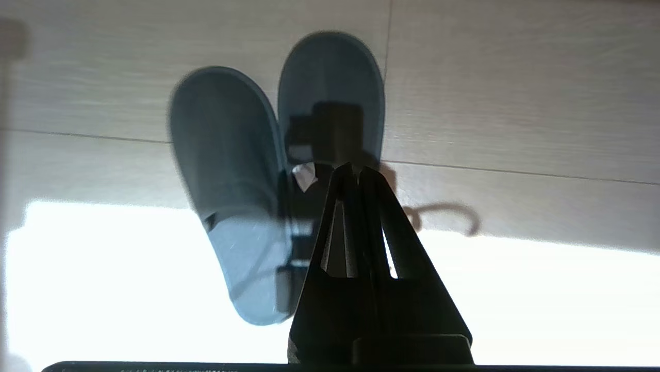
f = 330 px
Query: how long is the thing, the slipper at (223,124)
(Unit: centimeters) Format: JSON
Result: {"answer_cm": 27.5}
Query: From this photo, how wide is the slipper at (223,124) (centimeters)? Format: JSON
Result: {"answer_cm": 9.6}
